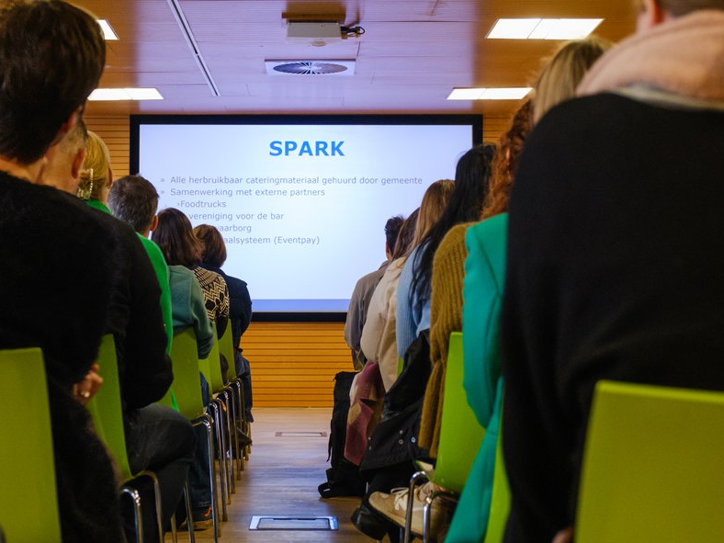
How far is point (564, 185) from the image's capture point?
113cm

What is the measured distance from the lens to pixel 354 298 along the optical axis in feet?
17.0

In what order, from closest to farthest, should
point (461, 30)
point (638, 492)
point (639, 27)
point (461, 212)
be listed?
point (638, 492) < point (639, 27) < point (461, 212) < point (461, 30)

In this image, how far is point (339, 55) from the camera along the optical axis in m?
7.24

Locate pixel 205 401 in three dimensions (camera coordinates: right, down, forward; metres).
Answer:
(-0.70, 0.58, 4.32)

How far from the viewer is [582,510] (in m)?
1.05

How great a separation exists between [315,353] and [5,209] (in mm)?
8585

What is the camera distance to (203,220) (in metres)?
9.81

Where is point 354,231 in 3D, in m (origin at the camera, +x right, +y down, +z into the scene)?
(-0.08, -0.41, 9.84)

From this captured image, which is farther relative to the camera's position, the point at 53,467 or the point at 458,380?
the point at 458,380

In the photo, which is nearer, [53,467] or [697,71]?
[697,71]

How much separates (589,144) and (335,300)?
889cm

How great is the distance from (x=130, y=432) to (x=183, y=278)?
1745 millimetres

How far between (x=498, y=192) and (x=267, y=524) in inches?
118

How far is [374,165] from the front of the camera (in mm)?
9793

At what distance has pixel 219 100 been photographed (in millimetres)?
9143

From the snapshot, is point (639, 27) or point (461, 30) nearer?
point (639, 27)

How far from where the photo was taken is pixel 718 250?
3.51 feet

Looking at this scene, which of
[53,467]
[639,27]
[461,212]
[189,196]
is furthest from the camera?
[189,196]

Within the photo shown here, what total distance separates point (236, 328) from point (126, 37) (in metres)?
2.18

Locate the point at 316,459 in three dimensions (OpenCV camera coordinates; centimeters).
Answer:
(-31, 129, 668)

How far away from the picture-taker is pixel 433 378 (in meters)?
2.52

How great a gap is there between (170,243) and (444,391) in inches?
102
